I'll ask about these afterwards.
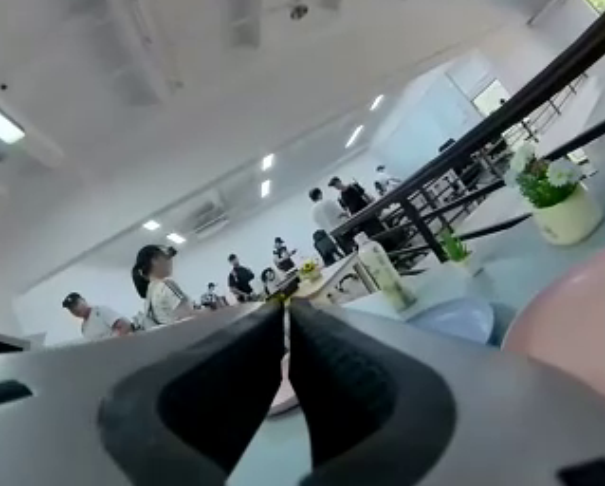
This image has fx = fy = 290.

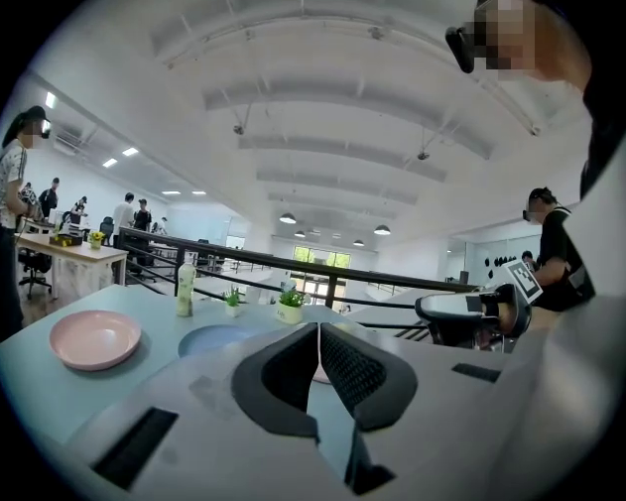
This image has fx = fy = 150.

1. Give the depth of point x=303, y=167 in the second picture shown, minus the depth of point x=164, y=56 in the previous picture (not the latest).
1.69 meters
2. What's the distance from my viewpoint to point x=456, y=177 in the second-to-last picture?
3.53 meters
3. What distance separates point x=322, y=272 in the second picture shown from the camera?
1.04 meters
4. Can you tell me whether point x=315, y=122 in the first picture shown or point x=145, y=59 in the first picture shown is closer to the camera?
Point x=145, y=59 in the first picture shown
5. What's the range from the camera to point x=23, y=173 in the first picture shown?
2.42 meters
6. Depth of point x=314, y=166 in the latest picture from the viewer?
3.80 meters
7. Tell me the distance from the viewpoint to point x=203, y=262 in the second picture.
3.34 meters
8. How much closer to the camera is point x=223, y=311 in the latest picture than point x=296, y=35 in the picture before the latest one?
2.59 meters
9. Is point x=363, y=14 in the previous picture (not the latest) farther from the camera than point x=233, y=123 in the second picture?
Yes
